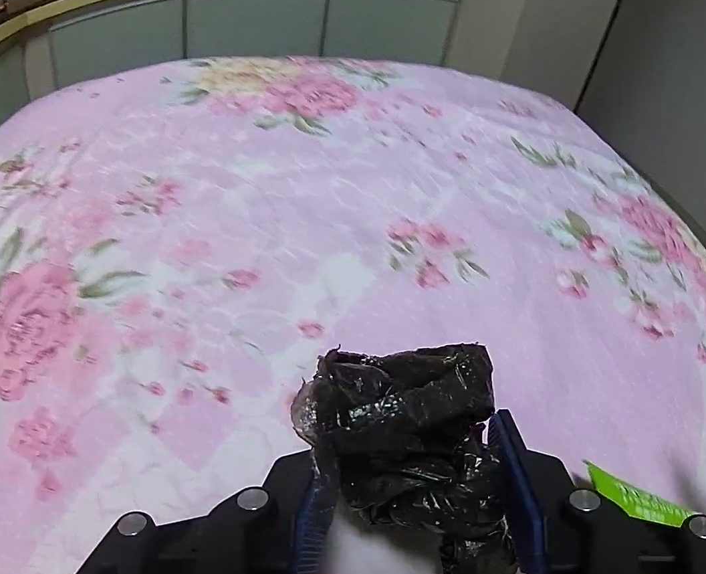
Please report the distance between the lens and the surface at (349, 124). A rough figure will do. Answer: roughly 292 millimetres
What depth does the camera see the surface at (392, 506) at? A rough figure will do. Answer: roughly 92 millimetres
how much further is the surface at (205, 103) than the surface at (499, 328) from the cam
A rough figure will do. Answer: roughly 121 millimetres
